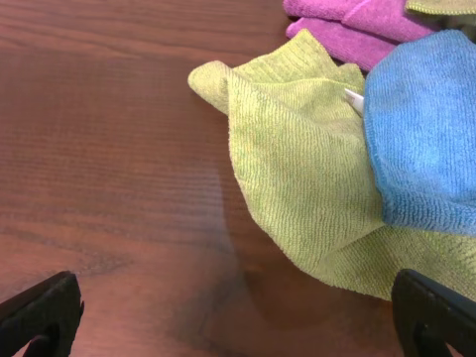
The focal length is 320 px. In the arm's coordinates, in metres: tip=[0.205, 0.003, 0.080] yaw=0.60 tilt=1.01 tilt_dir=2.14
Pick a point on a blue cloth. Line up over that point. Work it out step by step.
Blue cloth: at (459, 145)
Going straight down, the gripper lands at: (222, 336)
Gap right in the picture ~ 0.131 m
Gap up in the picture ~ 0.093 m
Picture right, in the arm's axes = (cos(yaw), sin(yaw)) = (cos(0.60), sin(0.60)) = (0.825, 0.565)
Picture up, in the arm's axes = (-sin(yaw), cos(yaw)) = (-0.565, 0.825)
Move = gap right * picture right + gap up * picture up = 0.131 * (0.825, 0.565) + 0.093 * (-0.565, 0.825) = (0.056, 0.151) m
New position = tip + move = (0.205, 0.003) + (0.056, 0.151) = (0.261, 0.154) m
Distance to move = sqrt(0.056**2 + 0.151**2) = 0.161 m
Lined up before the move (within 0.02 m)? 0.161 >= 0.02, so no
